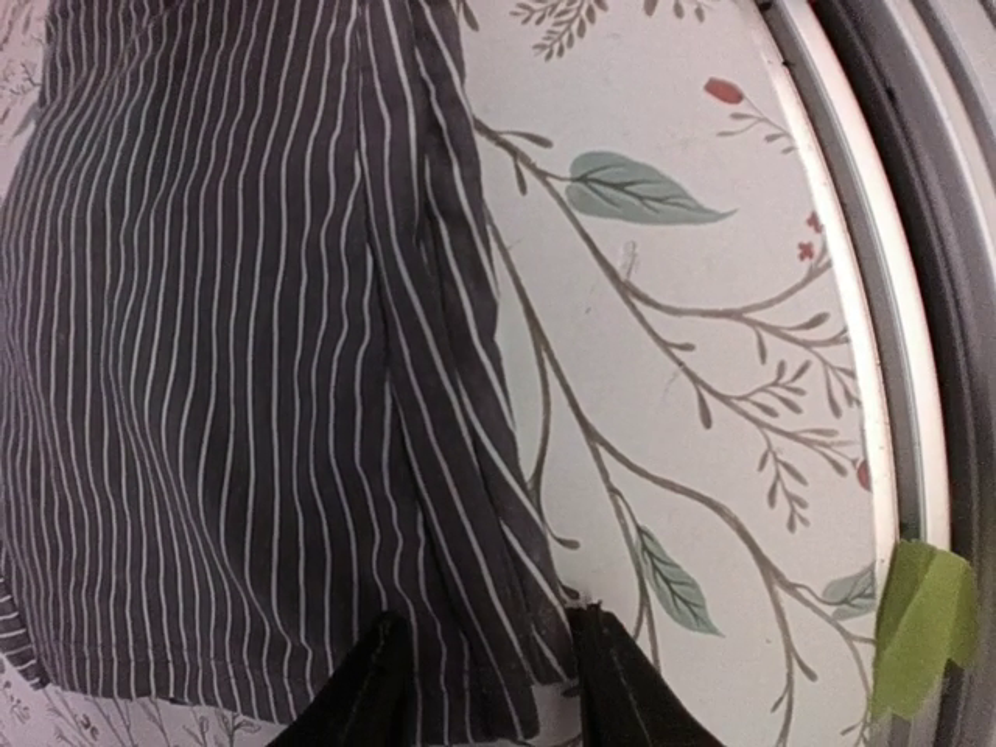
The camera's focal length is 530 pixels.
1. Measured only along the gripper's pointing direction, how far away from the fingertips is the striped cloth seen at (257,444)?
29 mm.
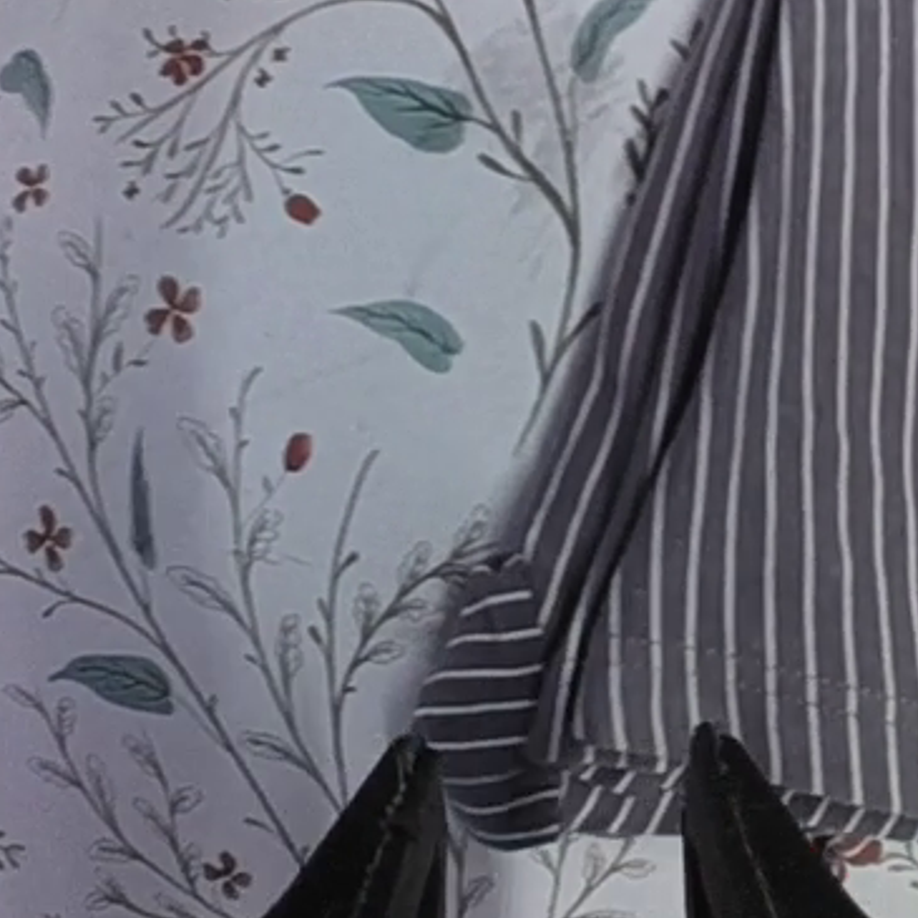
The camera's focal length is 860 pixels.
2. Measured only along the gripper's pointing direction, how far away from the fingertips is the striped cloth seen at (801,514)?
54 mm.
